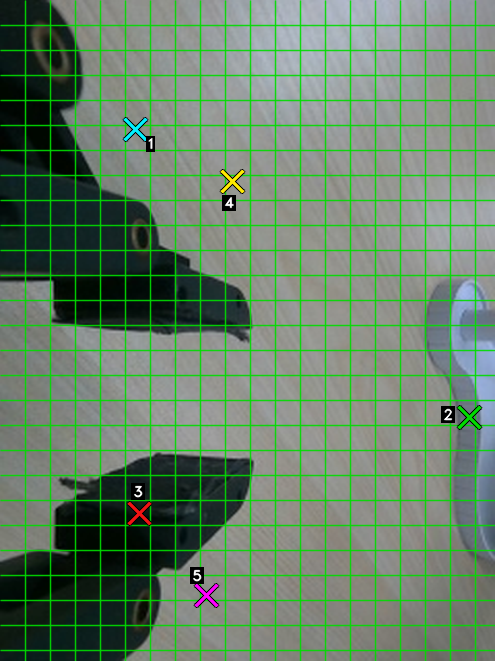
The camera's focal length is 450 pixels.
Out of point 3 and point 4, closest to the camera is point 3.
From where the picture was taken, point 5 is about 171 millimeters away.
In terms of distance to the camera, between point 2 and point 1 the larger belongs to point 2.
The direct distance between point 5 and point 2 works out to 217 millimeters.
